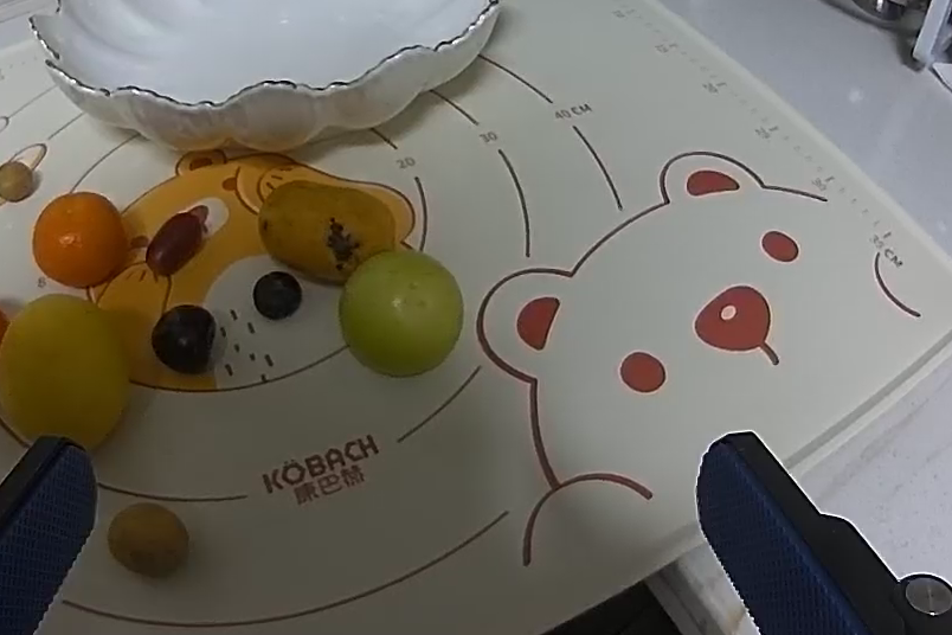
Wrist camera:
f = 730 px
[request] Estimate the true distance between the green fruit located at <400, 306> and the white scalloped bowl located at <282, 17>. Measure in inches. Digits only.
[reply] 11
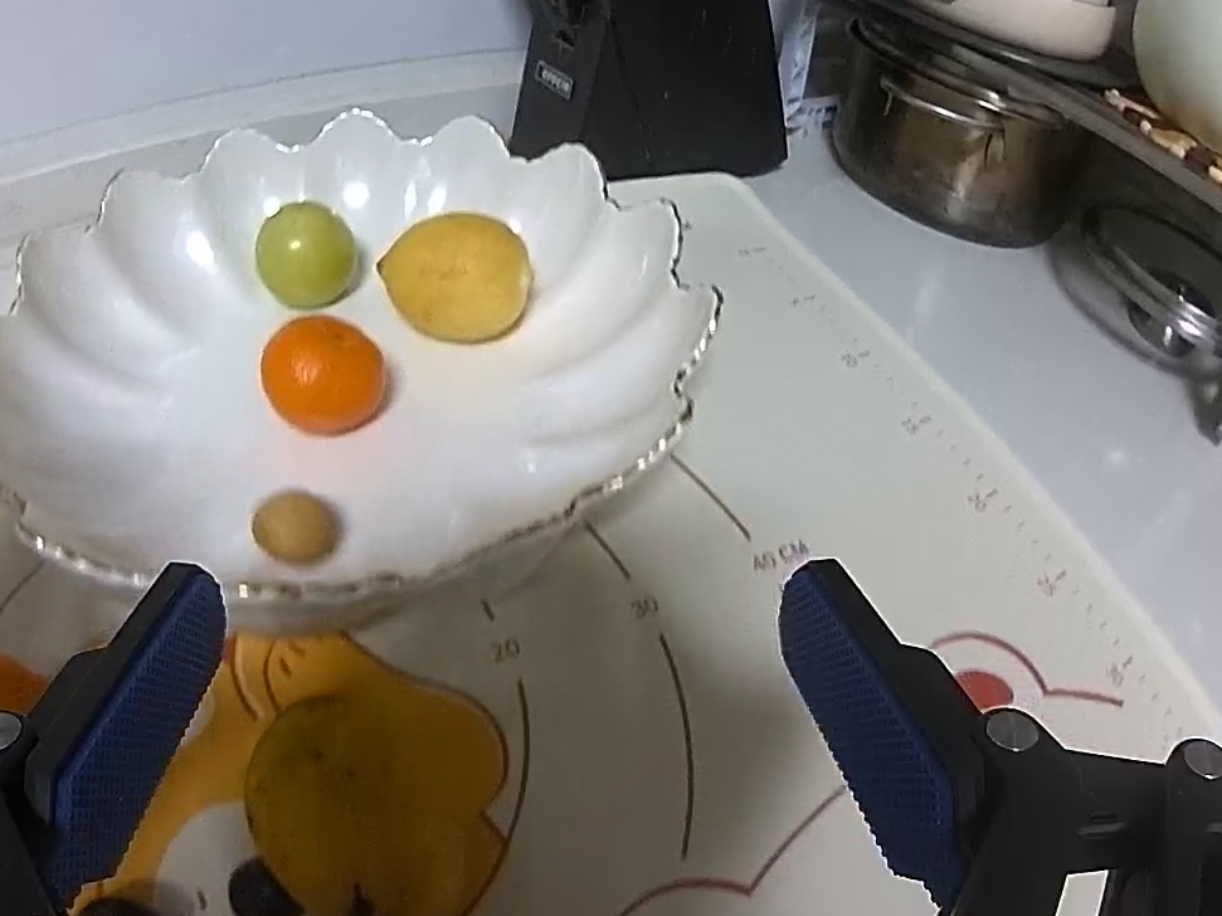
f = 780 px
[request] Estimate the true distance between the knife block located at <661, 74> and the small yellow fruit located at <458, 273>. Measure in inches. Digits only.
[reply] 8
